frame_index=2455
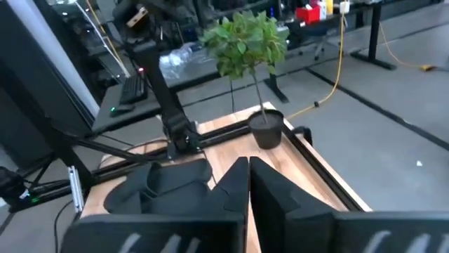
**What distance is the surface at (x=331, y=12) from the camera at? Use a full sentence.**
The image puts the surface at (x=331, y=12) at a depth of 2.51 metres.

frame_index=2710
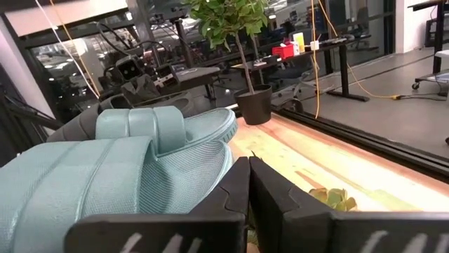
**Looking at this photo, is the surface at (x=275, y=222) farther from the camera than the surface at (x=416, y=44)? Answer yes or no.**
No.

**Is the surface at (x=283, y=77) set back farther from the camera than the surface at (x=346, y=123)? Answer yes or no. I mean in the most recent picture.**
Yes.

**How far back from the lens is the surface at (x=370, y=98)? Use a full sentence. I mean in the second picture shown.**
The surface at (x=370, y=98) has a depth from the camera of 3.11 metres.

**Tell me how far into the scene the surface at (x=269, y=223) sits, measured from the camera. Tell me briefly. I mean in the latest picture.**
The depth at the surface at (x=269, y=223) is 0.07 metres.

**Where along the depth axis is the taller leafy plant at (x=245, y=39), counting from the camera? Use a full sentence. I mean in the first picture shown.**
As far as I can tell, the taller leafy plant at (x=245, y=39) is 0.55 metres from the camera.

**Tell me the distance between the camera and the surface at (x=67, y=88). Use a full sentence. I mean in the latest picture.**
The z-distance from the camera to the surface at (x=67, y=88) is 3.50 metres.

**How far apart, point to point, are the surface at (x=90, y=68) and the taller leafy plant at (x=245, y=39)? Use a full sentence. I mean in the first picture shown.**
The surface at (x=90, y=68) and the taller leafy plant at (x=245, y=39) are 3.97 metres apart.

